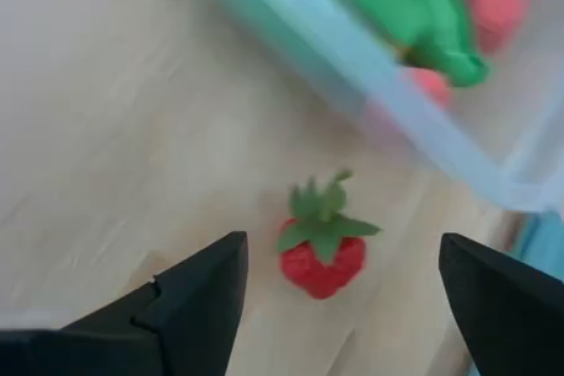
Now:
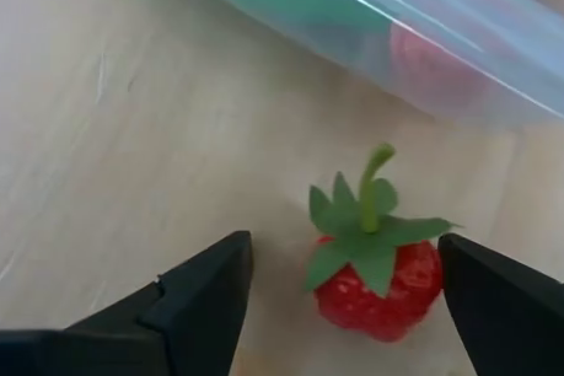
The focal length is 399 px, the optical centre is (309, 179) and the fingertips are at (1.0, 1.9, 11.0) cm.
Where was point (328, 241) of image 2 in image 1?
[294, 222]
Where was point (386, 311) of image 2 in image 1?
[325, 276]
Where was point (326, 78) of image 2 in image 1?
[312, 105]
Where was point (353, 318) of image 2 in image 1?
[302, 277]
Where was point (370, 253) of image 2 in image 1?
[322, 236]
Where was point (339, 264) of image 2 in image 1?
[301, 240]
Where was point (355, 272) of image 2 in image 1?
[311, 247]
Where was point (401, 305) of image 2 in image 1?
[336, 274]
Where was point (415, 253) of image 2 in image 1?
[353, 242]
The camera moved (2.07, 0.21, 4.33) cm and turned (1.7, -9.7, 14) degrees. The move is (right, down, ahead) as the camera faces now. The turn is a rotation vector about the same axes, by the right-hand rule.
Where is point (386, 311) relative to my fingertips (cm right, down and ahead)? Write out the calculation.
Match in image 1: (325, 276)
Lens distortion: small
Corrected for the turn = (325, 276) rotated by (-1.7, 9.7, -14) degrees = (419, 276)
Parallax in y = 276 - 311 = -35 px
Pixels from centre = 276 - 179 = 97 px
Depth = (focal length * move down - pixels from centre * move ahead) / parallax = (399 * 0.21 - 97 * 4.33) / (-35) = (83.79 - 420.01) / (-35) = -336.22 / (-35) = 9.6 cm
Right of the camera = (x - centre x) * depth / focal length = (386 - 309) * 9.6 / 399 = 1.9 cm
Down from the camera = (y - centre y) * depth / focal length = (311 - 179) * 9.6 / 399 = 3.2 cm
From the fingertips = (right, down, depth) - fingertips = (1.9, 3.2, 9.6) - (1.0, 1.9, 11.0) = (0.9, 1.3, -1.4) cm
If I closed now, would that point be between the fingertips? yes
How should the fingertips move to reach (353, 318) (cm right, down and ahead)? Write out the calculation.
Match in image 1: (302, 277)
Lens distortion: small
Corrected for the turn = (302, 277) rotated by (-1.7, 9.7, -14) degrees = (396, 282)
Parallax in x = 396 - 353 = 43 px
Pixels from centre = 396 - 309 = 87 px
Depth = (focal length * move right - pixels from centre * move ahead) / parallax = (399 * 2.07 - 87 * 4.33) / 43 = (825.93 - 376.71) / 43 = 449.22 / 43 = 10.4 cm
Right of the camera = (x - centre x) * depth / focal length = (353 - 309) * 10.4 / 399 = 1.1 cm
Down from the camera = (y - centre y) * depth / focal length = (318 - 179) * 10.4 / 399 = 3.6 cm
From the fingertips = (right, down, depth) - fingertips = (1.1, 3.6, 10.4) - (1.0, 1.9, 11.0) = (0.1, 1.7, -0.6) cm
If I closed now, would that point be between the fingertips? maybe
